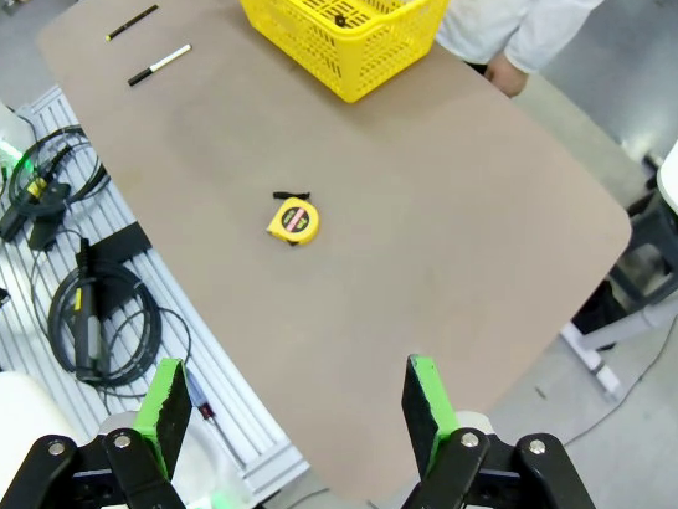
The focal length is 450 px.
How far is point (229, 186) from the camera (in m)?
0.69
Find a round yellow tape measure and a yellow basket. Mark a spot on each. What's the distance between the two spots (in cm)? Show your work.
Round yellow tape measure: pixel (296, 221), depth ~ 62.3 cm
Yellow basket: pixel (350, 0), depth ~ 78.3 cm
Gap in the image plane ~ 44.8 cm
Depth gap = 78.3 - 62.3 = 16.0 cm
Distance = sqrt(gap in the image plane**2 + depth gap**2) = sqrt(44.8**2 + 16.0**2) = 47.6 cm
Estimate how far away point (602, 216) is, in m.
0.53
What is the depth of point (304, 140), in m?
0.69
